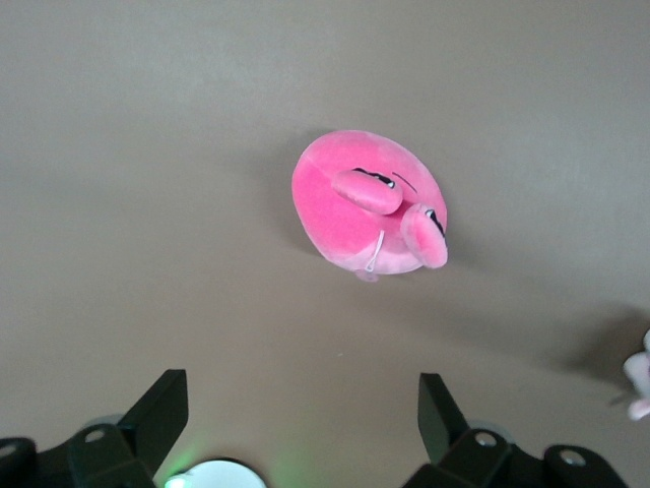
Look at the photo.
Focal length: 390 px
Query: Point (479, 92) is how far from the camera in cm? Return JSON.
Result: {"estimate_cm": 47}
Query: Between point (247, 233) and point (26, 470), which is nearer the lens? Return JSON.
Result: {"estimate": "point (26, 470)"}
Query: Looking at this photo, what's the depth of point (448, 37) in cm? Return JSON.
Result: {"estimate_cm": 46}
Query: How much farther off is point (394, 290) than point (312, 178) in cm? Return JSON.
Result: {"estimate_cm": 14}
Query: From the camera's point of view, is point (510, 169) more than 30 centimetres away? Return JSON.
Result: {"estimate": true}
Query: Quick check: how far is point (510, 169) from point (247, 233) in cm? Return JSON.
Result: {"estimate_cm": 35}
